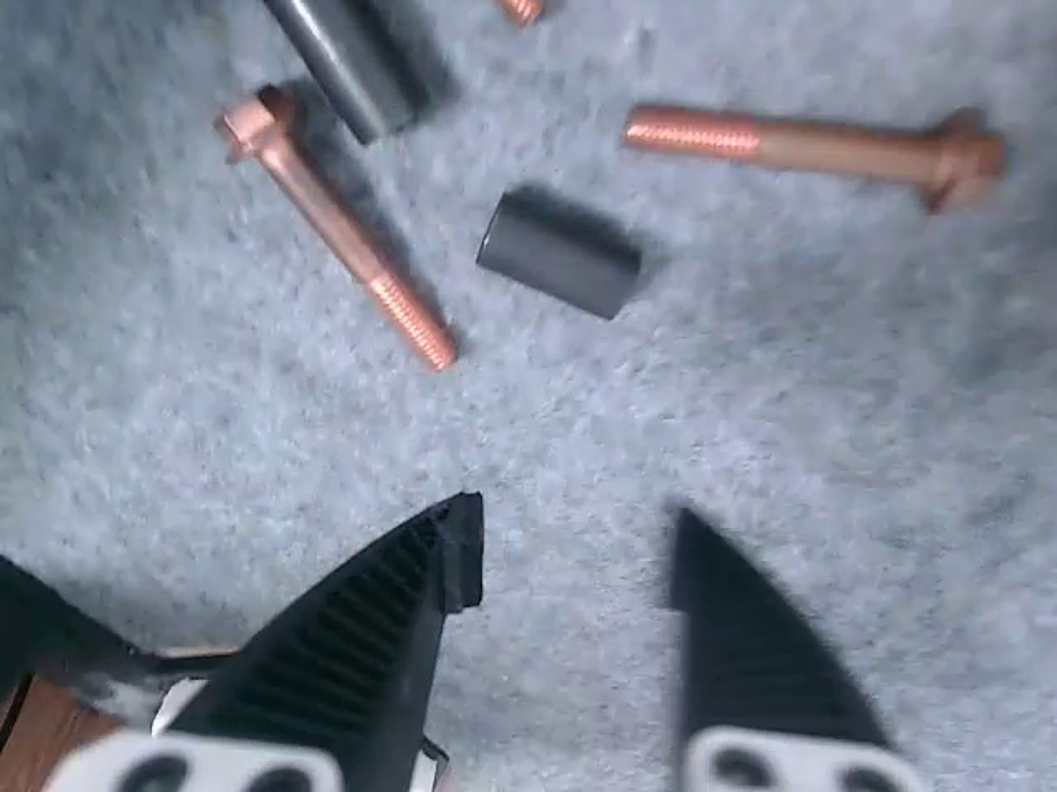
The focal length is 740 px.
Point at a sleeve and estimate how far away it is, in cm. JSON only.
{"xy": [559, 253], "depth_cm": 16.4}
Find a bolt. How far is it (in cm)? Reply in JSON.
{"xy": [339, 223], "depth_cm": 16.6}
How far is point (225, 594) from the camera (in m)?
0.240
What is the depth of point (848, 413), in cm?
19.6
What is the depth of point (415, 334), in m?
0.181
